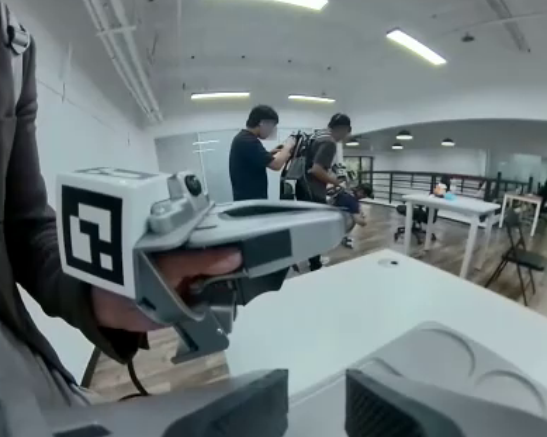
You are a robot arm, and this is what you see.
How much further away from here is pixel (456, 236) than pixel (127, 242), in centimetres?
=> 261
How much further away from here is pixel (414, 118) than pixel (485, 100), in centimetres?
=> 154
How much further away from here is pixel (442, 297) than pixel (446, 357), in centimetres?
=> 22
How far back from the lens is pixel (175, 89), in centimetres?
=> 488
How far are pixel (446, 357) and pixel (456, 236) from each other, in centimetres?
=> 381
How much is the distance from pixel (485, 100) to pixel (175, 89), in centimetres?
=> 656
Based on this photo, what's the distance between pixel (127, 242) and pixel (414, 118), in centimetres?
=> 572
